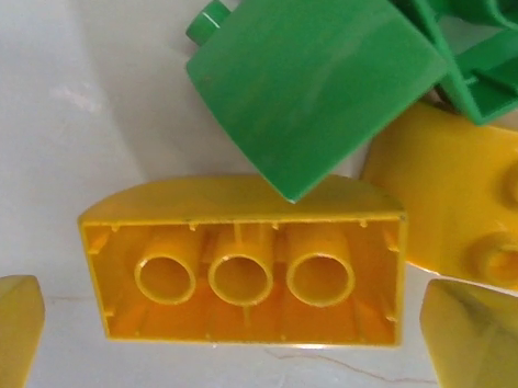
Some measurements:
length estimate for the yellow brick at pixel x=240, y=275 - 6 cm
distance the green brick at pixel x=312, y=84 to the counter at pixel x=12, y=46 - 7 cm
the yellow brick at pixel x=240, y=275 real width - 4 cm
the yellow brick at pixel x=240, y=275 z-depth - 9 cm
